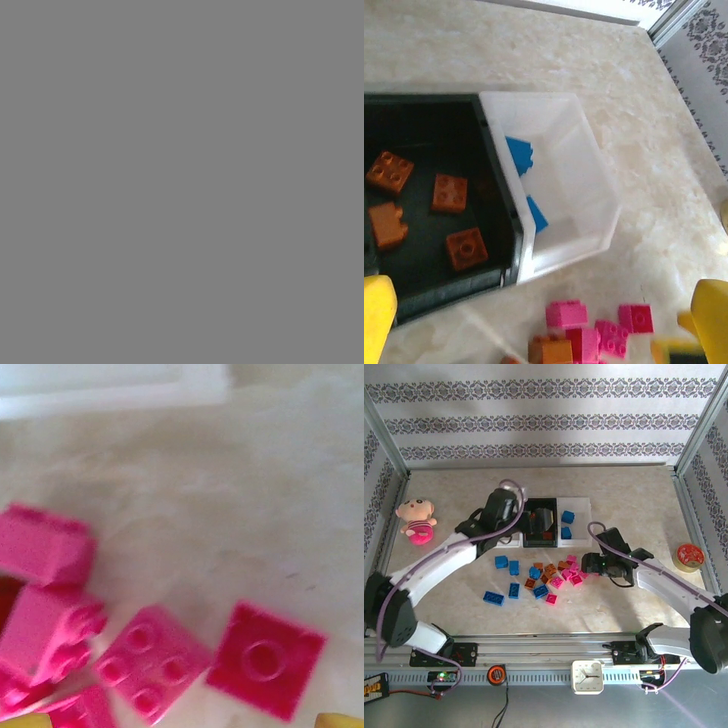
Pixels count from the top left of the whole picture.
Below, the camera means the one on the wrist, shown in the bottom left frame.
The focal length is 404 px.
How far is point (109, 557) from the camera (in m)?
0.168
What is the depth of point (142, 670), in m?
0.143
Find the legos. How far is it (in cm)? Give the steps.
Pixel: (150, 661)
Edge pixels: (120, 633), (183, 692)
Span in pixels = √((183 − 120)² + (692 − 633)²) = 86 px
True span ≈ 3.0 cm
Depth = focal length × true span ÷ span in pixels = 404 × 3.0 ÷ 86 = 14.1 cm
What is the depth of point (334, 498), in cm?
14.7
